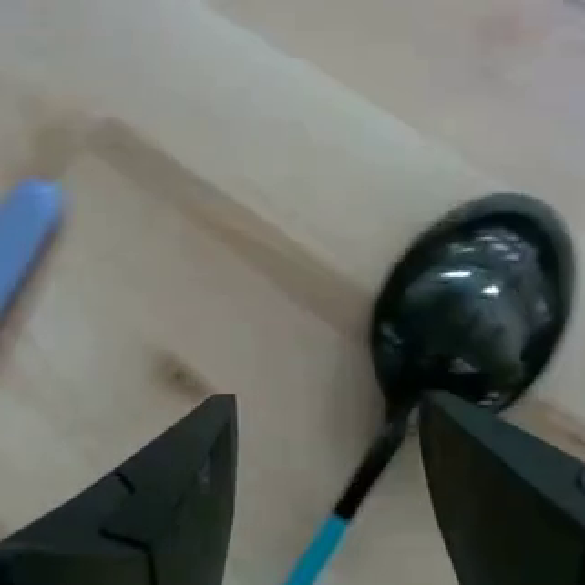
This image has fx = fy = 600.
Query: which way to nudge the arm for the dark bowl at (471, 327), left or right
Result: To reach the dark bowl at (471, 327), the hand has to go right.
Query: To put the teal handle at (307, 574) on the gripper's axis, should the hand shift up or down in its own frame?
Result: In gripper coordinates, the vertical direction toward the teal handle at (307, 574) is down.
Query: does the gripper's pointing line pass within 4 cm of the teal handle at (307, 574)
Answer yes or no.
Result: No
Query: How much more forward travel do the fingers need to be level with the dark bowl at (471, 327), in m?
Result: To be level with the dark bowl at (471, 327), the gripper must still advance 0.034 m.
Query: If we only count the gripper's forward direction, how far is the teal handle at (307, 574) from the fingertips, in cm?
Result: Ignoring sideways offset, the teal handle at (307, 574) is ahead of the fingertips along the gripper's axis by 2.1 cm.
